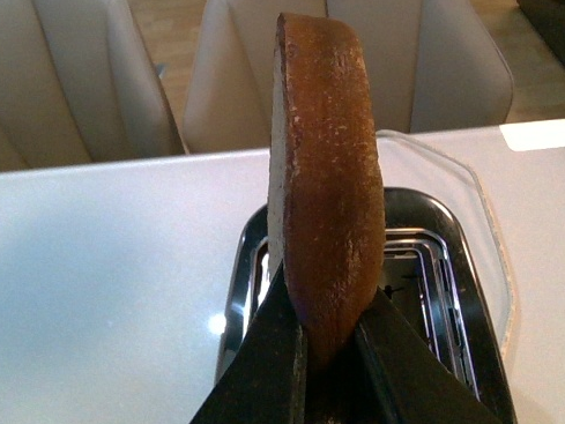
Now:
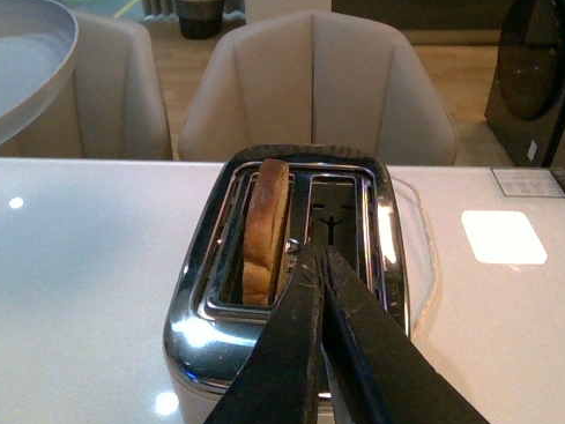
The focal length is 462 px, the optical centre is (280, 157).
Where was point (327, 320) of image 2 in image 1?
on the gripper
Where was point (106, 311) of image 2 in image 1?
[133, 374]
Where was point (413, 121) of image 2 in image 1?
[455, 64]
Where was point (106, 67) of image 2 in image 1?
[84, 42]
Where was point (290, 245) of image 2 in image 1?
hidden
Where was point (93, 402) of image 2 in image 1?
out of view
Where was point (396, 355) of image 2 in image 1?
on the gripper
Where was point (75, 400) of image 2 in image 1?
out of view
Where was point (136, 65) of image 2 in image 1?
[118, 37]
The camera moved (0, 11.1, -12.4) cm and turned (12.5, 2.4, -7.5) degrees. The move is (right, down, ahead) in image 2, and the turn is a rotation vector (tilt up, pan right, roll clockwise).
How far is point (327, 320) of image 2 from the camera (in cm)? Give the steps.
Same point in image 1: it moves with the camera, so can't triangulate
Depth by eye ~ 8.4 cm
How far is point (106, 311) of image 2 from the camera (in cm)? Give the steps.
Same point in image 1: (133, 374)
Lens distortion: small
Corrected for the turn = (133, 374) rotated by (-12.5, -2.4, 7.5) degrees = (50, 491)
Parallax in y = 491 - 311 = 180 px
Pixels from centre = 491 - 157 = 334 px
Depth = (focal length * move down - pixels from centre * move ahead) / parallax = (462 * 11.1 - 334 * (-12.4)) / 180 = (5128.2 - (-4141.6)) / 180 = 9269.8 / 180 = 51.5 cm
